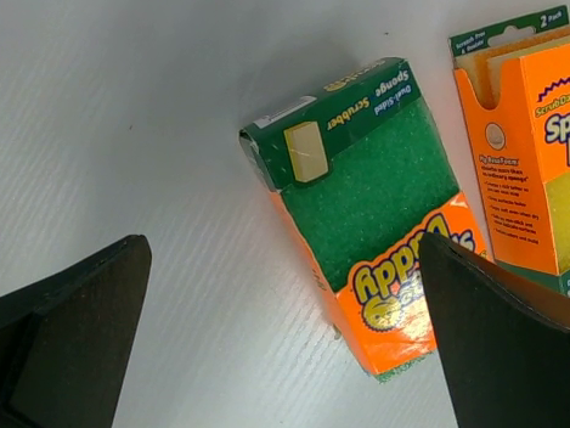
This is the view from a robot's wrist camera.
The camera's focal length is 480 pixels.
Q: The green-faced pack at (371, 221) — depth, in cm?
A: 19.5 cm
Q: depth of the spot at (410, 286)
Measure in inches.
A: 7.8 in
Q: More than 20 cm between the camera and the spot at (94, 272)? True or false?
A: false
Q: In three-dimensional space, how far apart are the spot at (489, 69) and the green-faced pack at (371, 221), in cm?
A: 9.2 cm
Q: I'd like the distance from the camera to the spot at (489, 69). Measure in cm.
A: 21.4 cm
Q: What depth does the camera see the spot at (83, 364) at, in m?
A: 0.106 m
